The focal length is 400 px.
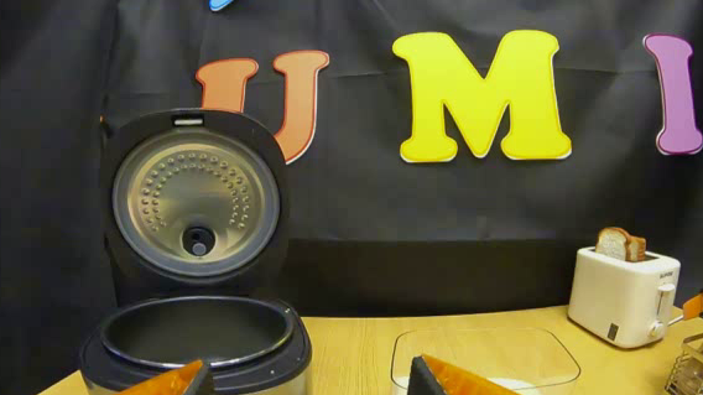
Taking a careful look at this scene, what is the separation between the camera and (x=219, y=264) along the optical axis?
42.3cm

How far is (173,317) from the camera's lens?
366mm

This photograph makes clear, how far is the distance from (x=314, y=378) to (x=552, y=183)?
53.4 centimetres

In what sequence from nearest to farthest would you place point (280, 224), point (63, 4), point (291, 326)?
1. point (291, 326)
2. point (280, 224)
3. point (63, 4)

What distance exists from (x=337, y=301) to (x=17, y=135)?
2.726 feet

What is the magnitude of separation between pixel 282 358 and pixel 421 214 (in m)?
0.47

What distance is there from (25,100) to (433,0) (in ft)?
3.07

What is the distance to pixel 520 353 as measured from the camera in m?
0.50

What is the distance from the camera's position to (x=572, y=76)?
1.997 feet

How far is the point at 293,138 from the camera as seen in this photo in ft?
2.52

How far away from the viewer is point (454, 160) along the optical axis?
690 millimetres

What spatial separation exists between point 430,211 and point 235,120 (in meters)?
0.44

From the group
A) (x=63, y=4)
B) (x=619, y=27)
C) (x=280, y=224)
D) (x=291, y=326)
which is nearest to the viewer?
(x=291, y=326)

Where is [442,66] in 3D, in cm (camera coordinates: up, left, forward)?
(27.7, -17.4, 68.4)

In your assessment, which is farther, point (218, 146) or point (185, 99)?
point (185, 99)

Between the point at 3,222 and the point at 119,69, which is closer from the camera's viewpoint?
the point at 3,222

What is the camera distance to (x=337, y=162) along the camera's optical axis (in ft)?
2.44

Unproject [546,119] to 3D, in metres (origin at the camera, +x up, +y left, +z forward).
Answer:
(0.158, -0.352, 0.632)

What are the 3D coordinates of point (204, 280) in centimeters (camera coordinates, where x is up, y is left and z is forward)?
(-10.7, 16.5, 41.4)

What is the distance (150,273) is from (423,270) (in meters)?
0.48

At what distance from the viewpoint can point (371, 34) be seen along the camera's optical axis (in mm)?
728

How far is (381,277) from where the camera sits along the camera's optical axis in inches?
28.67
